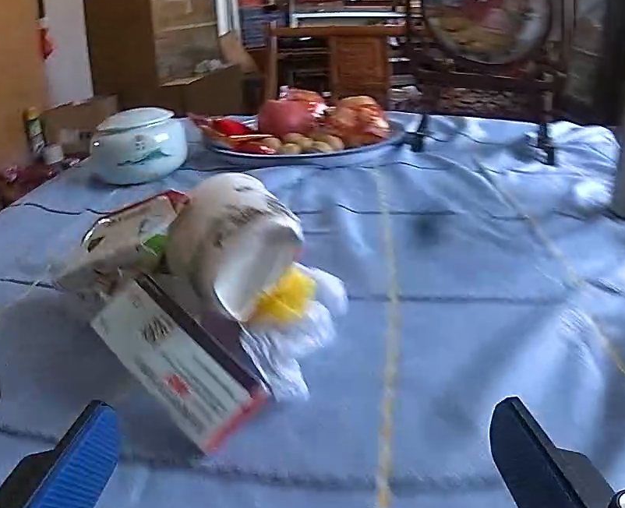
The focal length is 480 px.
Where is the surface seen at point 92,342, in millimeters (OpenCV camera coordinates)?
(-156, 62, 312)

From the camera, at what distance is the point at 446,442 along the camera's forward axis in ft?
0.743

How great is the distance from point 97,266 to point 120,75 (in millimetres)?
2519

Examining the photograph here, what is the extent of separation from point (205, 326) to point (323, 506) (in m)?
0.119

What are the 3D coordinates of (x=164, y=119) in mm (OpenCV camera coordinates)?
(-203, -186, 624)

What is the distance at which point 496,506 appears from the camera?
0.187m

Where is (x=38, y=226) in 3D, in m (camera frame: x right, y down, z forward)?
(-0.326, -0.036, 0.506)

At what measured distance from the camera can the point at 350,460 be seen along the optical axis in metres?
0.220

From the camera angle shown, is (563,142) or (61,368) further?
(563,142)

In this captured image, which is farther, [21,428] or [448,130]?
[448,130]

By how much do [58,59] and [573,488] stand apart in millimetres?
3004

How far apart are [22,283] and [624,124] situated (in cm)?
65.4

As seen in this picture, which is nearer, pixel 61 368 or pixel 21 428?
pixel 21 428

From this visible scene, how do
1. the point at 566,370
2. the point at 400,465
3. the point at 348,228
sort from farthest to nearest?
the point at 348,228
the point at 566,370
the point at 400,465

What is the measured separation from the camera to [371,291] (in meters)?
0.360

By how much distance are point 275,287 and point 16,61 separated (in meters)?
2.630

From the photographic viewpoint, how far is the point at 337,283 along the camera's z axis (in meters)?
0.324

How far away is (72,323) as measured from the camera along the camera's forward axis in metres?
0.332

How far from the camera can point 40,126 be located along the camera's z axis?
2.277 meters

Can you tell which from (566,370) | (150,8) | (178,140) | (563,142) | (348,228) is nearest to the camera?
(566,370)

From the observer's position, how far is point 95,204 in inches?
22.16

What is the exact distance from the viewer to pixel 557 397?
245mm

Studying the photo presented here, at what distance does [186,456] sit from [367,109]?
564mm
